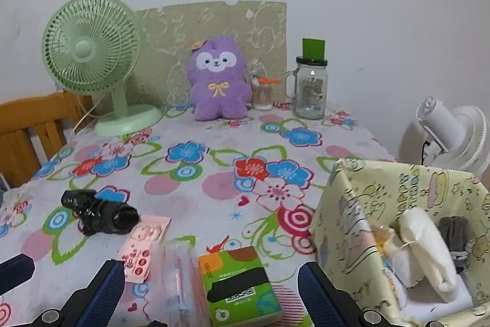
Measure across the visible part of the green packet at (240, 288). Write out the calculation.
Actual size ≈ 5.1 cm
Opposite edges: (206, 297), (269, 282)
Apparent size = √((269 - 206)² + (297 - 282)²) = 65 px
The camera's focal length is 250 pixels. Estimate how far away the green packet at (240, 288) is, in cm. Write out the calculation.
Depth = focal length · actual size / apparent size = 250 · 5.1 / 65 = 19.6 cm
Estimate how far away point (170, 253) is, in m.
0.252
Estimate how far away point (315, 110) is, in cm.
50.5
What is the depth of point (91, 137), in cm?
54.4
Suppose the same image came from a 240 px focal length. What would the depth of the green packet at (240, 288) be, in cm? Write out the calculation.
Depth = focal length · actual size / apparent size = 240 · 5.1 / 65 = 18.8 cm
